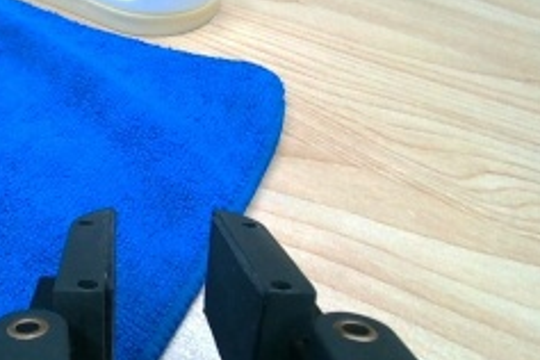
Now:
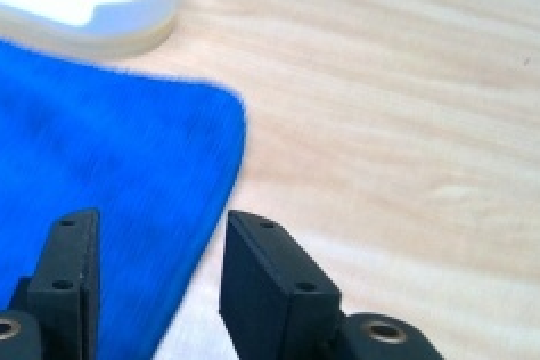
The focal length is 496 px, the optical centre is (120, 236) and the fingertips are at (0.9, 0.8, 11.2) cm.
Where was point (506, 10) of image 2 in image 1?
out of view
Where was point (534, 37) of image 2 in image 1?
out of view
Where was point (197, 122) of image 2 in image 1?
[237, 99]
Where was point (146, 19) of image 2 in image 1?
out of view
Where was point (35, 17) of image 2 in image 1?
out of view
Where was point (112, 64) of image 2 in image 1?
[156, 40]
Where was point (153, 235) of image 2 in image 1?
[190, 205]
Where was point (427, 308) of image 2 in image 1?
[456, 293]
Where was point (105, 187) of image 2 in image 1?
[145, 156]
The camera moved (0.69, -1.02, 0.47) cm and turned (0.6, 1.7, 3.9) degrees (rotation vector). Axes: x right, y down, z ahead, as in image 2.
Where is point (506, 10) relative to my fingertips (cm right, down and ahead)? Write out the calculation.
Same point in image 1: out of view, so can't triangulate
Estimated depth ≈ 24.6 cm
Right of the camera ≈ 19.4 cm
Down from the camera ≈ -11.3 cm
From the fingertips = (right, down, depth) - fingertips = (19.4, -11.3, 24.6) - (0.9, 0.8, 11.2) = (18.5, -12.1, 13.4) cm
Between the fingers? no
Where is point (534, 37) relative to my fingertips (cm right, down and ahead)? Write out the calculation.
Same point in image 1: out of view, so can't triangulate
Estimated depth ≈ 23.1 cm
Right of the camera ≈ 19.5 cm
Down from the camera ≈ -9.3 cm
From the fingertips = (right, down, depth) - fingertips = (19.5, -9.3, 23.1) - (0.9, 0.8, 11.2) = (18.6, -10.1, 11.9) cm
Between the fingers? no
